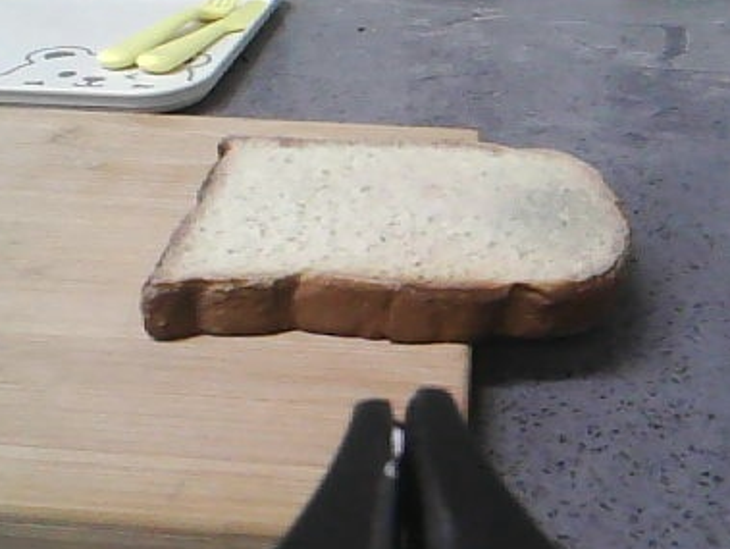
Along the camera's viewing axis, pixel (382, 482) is 92 millimetres out.
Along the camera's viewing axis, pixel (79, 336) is 270 millimetres out.
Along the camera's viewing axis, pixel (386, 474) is 93 millimetres out.
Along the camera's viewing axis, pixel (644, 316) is 307 millimetres out.
